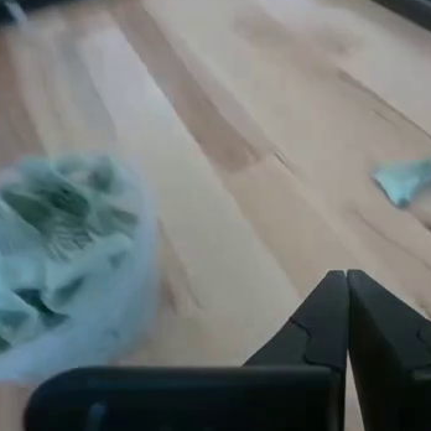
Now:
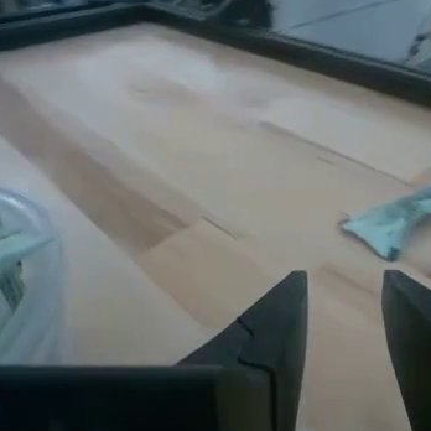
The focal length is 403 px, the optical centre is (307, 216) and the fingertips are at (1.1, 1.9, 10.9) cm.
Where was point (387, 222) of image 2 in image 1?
[406, 178]
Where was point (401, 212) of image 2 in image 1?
[419, 172]
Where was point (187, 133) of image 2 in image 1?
[276, 74]
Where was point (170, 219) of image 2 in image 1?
[250, 149]
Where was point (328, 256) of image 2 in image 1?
[354, 197]
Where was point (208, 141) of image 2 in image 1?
[291, 84]
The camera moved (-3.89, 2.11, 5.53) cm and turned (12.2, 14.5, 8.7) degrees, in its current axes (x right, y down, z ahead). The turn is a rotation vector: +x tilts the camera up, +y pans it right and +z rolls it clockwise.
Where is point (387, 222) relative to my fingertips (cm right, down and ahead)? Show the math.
Match in image 1: (406, 178)
Lens distortion: small
Corrected for the turn = (406, 178) rotated by (-12.2, -14.5, -8.7) degrees = (302, 258)
Parallax in x = 302 − 387 = -85 px
Pixels from centre = 302 − 307 = -5 px
Depth = (focal length × move right − pixels from centre × move ahead) ÷ parallax = (403 × (-3.89) − (-5) × 5.53) ÷ (-85) = (-1567.67 − (-27.65)) ÷ (-85) = -1540.02 ÷ (-85) = 18.1 cm
Right of the camera = (x − centre x) × depth ÷ focal length = (387 − 307) × 18.1 ÷ 403 = 3.6 cm
Down from the camera = (y − centre y) × depth ÷ focal length = (222 − 216) × 18.1 ÷ 403 = 0.3 cm
From the fingertips = (right, down, depth) − fingertips = (3.6, 0.3, 18.1) − (1.1, 1.9, 10.9) = (2.5, -1.6, 7.2) cm
Would the fingertips close on that exact spot? no
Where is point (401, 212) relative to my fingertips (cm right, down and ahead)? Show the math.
Match in image 1: (419, 172)
Lens distortion: small
Corrected for the turn = (419, 172) rotated by (-12.2, -14.5, -8.7) degrees = (313, 250)
Parallax in x = 313 − 401 = -88 px
Pixels from centre = 313 − 307 = 6 px
Depth = (focal length × move right − pixels from centre × move ahead) ÷ parallax = (403 × (-3.89) − 6 × 5.53) ÷ (-88) = (-1567.67 − 33.18) ÷ (-88) = -1600.85 ÷ (-88) = 18.2 cm
Right of the camera = (x − centre x) × depth ÷ focal length = (401 − 307) × 18.2 ÷ 403 = 4.2 cm
Down from the camera = (y − centre y) × depth ÷ focal length = (212 − 216) × 18.2 ÷ 403 = -0.2 cm
From the fingertips = (right, down, depth) − fingertips = (4.2, -0.2, 18.2) − (1.1, 1.9, 10.9) = (3.1, -2.1, 7.3) cm
Would the fingertips close on that exact spot? no
